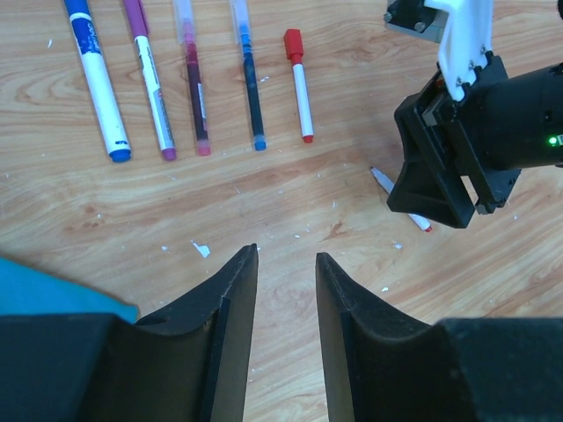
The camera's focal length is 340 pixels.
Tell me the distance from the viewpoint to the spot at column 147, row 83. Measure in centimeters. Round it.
26
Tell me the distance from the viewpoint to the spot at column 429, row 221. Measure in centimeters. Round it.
34
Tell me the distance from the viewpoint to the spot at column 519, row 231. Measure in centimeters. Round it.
38
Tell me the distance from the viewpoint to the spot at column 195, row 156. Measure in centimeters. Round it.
28
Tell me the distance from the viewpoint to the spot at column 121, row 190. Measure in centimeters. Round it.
25
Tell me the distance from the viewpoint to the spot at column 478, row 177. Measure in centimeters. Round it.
22
